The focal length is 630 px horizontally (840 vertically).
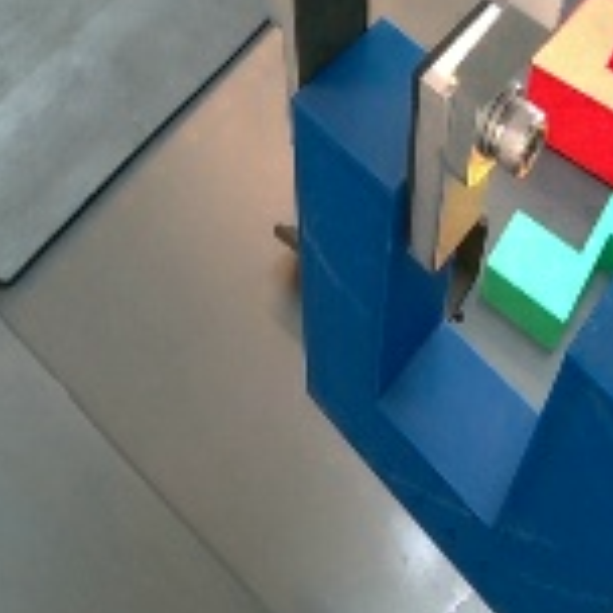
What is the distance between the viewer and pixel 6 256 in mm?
470

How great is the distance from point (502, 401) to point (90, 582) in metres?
0.235

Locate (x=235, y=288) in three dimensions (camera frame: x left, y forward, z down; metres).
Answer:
(0.051, 0.463, -0.010)

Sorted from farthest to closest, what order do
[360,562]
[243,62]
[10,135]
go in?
1. [243,62]
2. [10,135]
3. [360,562]

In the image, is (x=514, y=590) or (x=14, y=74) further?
(x=14, y=74)

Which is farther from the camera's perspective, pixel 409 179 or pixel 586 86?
pixel 586 86

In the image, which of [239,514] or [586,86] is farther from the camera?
[586,86]

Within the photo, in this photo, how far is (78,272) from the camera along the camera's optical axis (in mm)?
478

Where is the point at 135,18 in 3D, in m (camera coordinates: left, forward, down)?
(0.140, 0.522, -0.177)

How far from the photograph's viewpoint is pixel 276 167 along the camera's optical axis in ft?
1.677

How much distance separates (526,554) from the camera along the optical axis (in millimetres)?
152

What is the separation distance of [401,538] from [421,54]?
0.930 feet

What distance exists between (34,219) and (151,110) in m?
0.114

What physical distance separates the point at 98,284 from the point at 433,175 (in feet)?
1.298

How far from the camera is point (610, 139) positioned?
18.07 inches

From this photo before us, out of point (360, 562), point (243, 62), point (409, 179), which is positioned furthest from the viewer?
point (243, 62)

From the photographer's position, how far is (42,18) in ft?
1.602

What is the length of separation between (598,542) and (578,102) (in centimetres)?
39.6

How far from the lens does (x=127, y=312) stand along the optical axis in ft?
1.509

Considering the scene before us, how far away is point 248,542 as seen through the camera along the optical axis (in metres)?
0.384

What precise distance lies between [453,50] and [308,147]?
0.136ft

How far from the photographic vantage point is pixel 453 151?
10.9 centimetres

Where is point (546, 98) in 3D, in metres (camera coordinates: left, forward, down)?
(-0.188, 0.479, -0.122)
